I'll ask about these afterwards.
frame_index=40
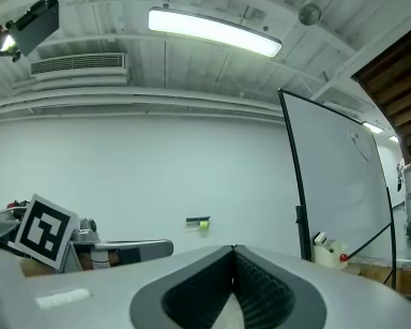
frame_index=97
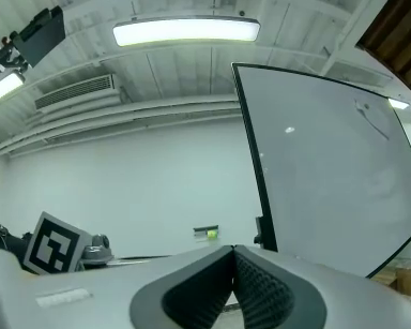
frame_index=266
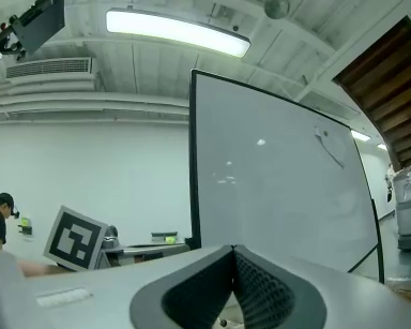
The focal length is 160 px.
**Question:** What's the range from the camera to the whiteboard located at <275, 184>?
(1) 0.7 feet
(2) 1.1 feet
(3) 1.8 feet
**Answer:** 3

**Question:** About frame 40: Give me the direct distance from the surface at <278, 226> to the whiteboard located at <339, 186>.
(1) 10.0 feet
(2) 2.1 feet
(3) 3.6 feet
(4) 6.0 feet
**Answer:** 4

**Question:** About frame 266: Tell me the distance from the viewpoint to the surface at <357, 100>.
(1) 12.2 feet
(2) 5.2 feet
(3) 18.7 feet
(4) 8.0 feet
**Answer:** 2

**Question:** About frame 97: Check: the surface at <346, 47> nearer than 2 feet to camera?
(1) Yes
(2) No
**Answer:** 2

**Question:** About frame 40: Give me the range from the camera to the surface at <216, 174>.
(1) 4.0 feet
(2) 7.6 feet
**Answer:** 2

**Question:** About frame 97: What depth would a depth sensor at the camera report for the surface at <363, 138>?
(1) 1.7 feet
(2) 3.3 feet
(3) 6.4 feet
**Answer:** 1

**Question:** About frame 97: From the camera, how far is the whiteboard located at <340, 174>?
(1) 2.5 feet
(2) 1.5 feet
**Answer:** 2

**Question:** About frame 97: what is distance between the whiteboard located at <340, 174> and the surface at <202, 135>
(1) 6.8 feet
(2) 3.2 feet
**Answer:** 1

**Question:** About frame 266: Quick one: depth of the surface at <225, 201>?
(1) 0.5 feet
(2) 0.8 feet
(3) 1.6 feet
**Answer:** 3

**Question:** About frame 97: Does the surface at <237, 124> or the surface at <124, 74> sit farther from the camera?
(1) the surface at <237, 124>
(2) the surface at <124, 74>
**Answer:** 1

